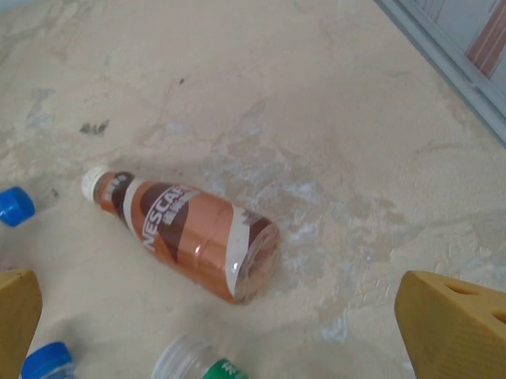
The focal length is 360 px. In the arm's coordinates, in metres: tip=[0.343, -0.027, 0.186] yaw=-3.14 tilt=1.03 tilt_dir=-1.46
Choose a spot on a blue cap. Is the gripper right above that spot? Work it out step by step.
Blue cap: at (13, 205)
Spot straight below the gripper: (266, 342)
Offset right in the image ≈ -0.193 m
Offset up in the image ≈ 0.096 m
Image right, in the arm's axes = (cos(yaw), sin(yaw)) = (cos(-3.14), sin(-3.14)) = (-1.000, -0.002)
Image up, in the arm's axes = (-sin(yaw), cos(yaw)) = (0.002, -1.000)
Move = offset right * image right + offset up * image up = -0.193 * (-1.000, -0.002) + 0.096 * (0.002, -1.000) = (0.193, -0.096) m
New position = tip + move = (0.343, -0.027) + (0.193, -0.096) = (0.536, -0.123) m
Distance to move = sqrt(0.193^2 + (-0.096)^2) = 0.216 m
Lined up (within 0.02 m)? 0.216 >= 0.02, so no
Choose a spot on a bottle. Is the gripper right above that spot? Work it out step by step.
Bottle: at (222, 246)
Spot straight below the gripper: (266, 342)
Offset right in the image ≈ -0.018 m
Offset up in the image ≈ 0.046 m
Image right, in the arm's axes = (cos(yaw), sin(yaw)) = (cos(-3.14), sin(-3.14)) = (-1.000, -0.002)
Image up, in the arm's axes = (-sin(yaw), cos(yaw)) = (0.002, -1.000)
Move = offset right * image right + offset up * image up = -0.018 * (-1.000, -0.002) + 0.046 * (0.002, -1.000) = (0.018, -0.046) m
New position = tip + move = (0.343, -0.027) + (0.018, -0.046) = (0.361, -0.073) m
Distance to move = sqrt(0.018^2 + (-0.046)^2) = 0.049 m
Lined up (within 0.02 m)? 0.049 >= 0.02, so no
